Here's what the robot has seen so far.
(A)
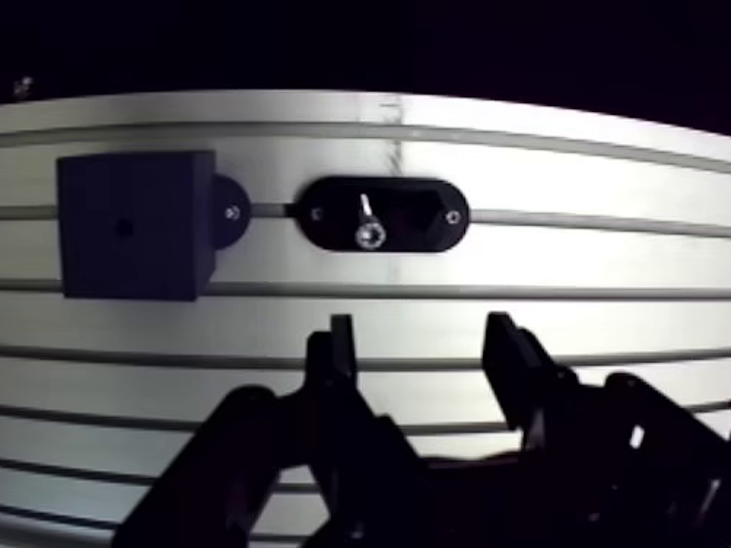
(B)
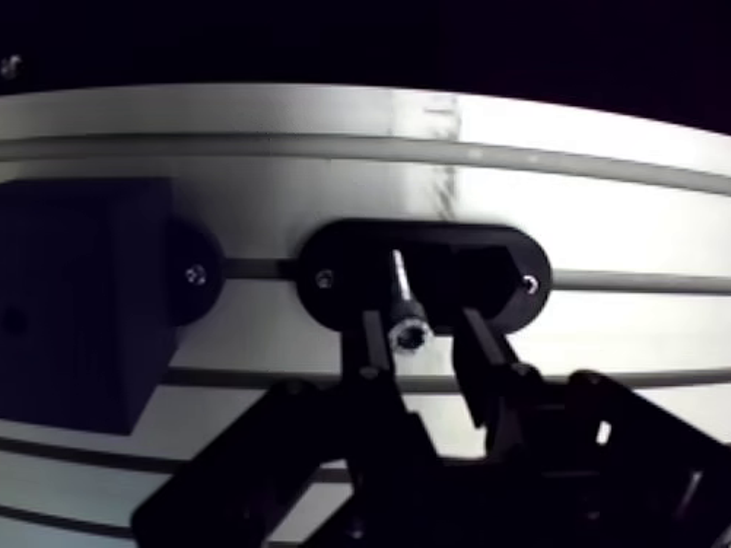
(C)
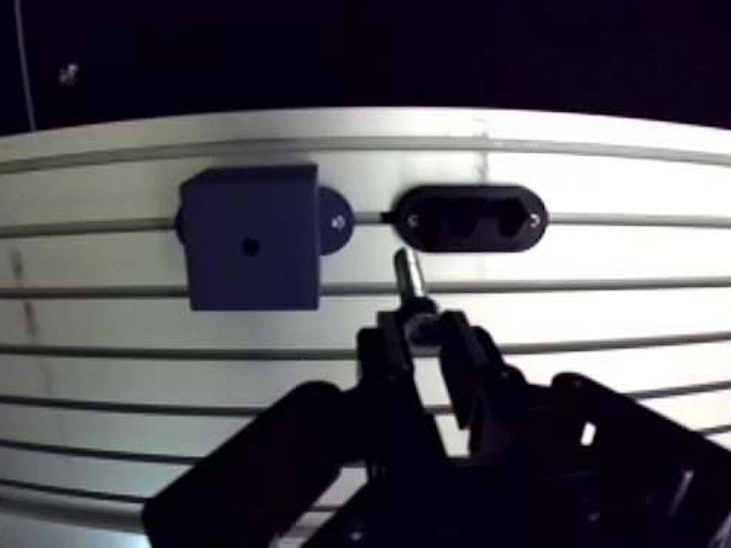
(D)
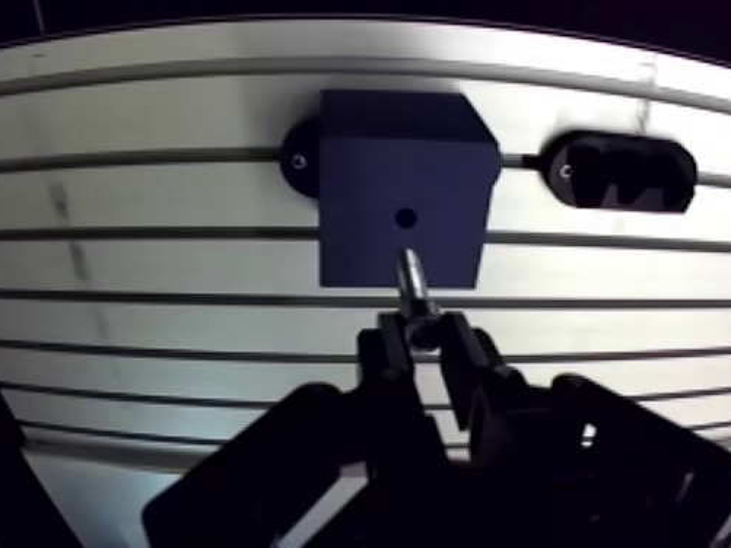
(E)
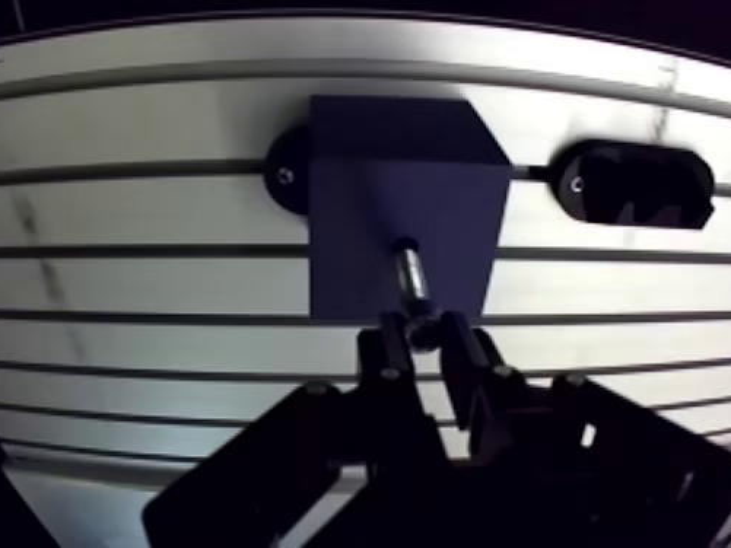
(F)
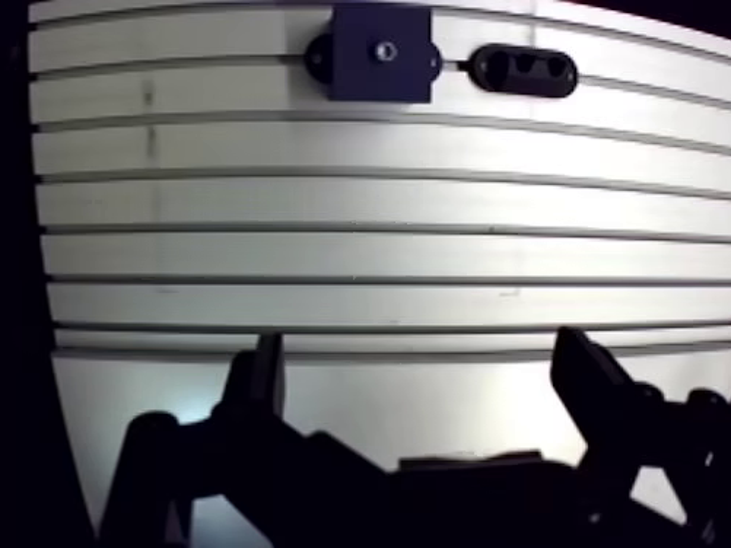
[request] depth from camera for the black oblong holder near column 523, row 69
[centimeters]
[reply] roughly 44.7 cm
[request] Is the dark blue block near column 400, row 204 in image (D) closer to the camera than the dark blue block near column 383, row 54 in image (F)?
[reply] yes
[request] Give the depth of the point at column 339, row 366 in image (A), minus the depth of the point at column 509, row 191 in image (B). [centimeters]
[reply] -7.9 cm
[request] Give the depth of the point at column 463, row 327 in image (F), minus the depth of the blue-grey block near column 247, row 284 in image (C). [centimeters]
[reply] 23.8 cm
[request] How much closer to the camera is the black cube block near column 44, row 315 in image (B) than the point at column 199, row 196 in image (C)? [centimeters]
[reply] 14.3 cm
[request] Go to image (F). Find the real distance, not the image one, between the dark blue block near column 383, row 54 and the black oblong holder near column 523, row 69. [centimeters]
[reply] roughly 13.3 cm
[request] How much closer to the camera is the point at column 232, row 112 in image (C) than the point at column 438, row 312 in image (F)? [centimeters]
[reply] 19.1 cm
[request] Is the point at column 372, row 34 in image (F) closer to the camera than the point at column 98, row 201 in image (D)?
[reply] no
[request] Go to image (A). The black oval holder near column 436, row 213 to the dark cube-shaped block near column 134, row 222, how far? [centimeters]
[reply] roughly 17.2 cm
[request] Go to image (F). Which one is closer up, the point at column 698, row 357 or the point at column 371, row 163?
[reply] the point at column 371, row 163
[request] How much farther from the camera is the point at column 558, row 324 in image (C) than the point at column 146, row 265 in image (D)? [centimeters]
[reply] 6.7 cm
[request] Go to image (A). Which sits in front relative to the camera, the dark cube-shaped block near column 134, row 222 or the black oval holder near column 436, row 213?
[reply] the dark cube-shaped block
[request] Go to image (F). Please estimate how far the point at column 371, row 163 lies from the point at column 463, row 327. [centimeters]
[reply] roughly 18.4 cm
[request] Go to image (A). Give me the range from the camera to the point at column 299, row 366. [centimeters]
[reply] roughly 36.8 cm
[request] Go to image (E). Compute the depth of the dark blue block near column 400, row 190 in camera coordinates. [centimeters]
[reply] roughly 20.0 cm
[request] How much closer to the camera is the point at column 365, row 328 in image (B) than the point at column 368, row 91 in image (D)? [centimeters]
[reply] 10.9 cm
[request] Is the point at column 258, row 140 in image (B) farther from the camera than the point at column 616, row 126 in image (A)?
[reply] no
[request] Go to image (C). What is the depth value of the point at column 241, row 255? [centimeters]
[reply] roughly 30.3 cm
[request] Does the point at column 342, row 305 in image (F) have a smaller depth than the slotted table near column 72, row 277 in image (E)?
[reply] no
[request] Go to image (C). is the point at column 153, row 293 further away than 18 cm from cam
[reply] yes
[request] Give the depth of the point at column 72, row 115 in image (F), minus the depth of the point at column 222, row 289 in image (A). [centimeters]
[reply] 10.0 cm
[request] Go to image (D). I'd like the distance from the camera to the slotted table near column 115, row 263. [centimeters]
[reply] roughly 33.2 cm
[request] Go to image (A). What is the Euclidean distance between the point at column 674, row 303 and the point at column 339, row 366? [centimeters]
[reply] roughly 34.1 cm
